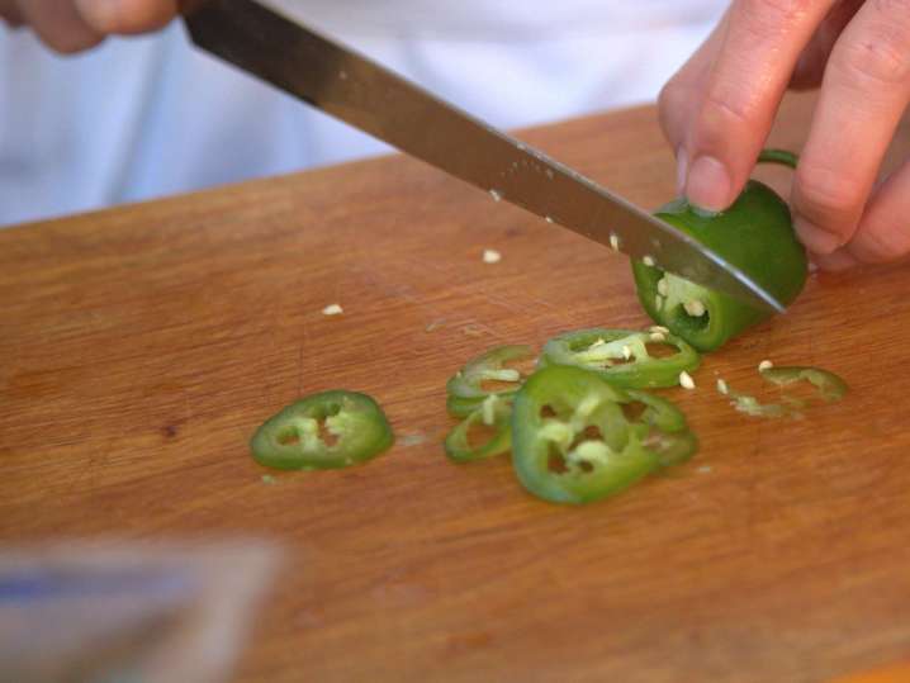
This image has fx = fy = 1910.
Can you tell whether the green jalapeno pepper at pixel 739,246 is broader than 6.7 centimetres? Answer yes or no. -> no
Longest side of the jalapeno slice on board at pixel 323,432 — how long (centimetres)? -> 2.8
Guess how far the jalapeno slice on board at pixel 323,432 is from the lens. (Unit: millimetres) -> 393
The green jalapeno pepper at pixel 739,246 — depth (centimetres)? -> 39.9
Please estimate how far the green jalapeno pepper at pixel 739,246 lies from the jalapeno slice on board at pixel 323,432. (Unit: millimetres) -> 95
